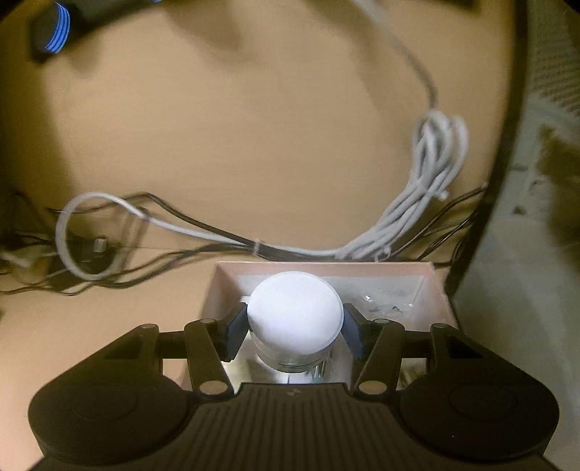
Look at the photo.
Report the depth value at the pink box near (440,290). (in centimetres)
Around 19.6cm
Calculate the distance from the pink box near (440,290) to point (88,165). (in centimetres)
Around 40.2cm
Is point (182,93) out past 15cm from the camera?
Yes
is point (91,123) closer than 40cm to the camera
Yes
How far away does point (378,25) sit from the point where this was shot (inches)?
Around 6.3in
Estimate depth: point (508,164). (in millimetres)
Around 139mm
